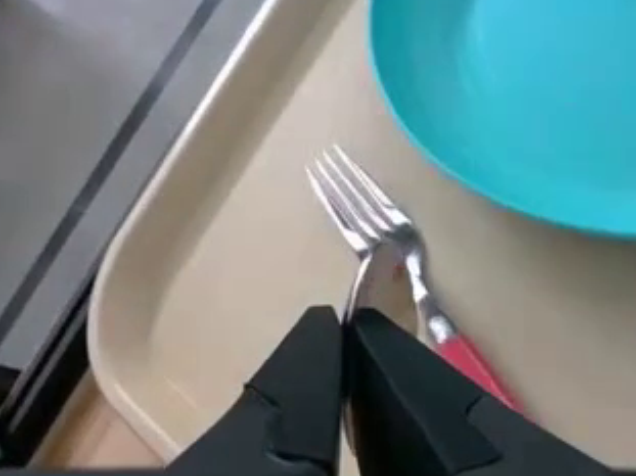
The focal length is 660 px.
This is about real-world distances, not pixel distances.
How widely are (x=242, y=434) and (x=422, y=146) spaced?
0.202m

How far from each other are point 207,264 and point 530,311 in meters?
0.162

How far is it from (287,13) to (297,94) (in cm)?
4.8

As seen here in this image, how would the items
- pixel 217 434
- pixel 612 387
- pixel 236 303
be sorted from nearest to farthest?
1. pixel 217 434
2. pixel 612 387
3. pixel 236 303

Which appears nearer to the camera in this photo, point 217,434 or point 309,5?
point 217,434

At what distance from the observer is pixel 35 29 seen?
240.4cm

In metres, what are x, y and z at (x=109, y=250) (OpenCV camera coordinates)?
(-0.111, 0.006, 0.348)

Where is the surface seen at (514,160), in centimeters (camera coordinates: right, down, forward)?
(7.6, -3.0, 26.0)

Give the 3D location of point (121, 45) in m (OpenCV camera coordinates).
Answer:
(-0.624, -0.611, 2.071)

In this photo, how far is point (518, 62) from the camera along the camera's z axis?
28.1cm

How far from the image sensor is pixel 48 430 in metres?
0.355

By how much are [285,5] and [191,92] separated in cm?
151.4

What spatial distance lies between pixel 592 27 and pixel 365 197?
117 millimetres

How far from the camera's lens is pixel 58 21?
7.660ft

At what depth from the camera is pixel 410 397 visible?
7.4cm

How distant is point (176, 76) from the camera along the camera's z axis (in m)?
1.869

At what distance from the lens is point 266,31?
1.167 ft

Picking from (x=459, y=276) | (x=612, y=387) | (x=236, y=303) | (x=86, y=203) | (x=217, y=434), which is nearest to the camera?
(x=217, y=434)

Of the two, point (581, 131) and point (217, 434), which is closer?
point (217, 434)

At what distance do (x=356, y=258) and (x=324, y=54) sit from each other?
12.3 centimetres

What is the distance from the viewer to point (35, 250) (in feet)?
6.202

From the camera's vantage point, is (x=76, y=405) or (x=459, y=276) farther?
(x=76, y=405)

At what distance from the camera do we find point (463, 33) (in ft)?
0.978
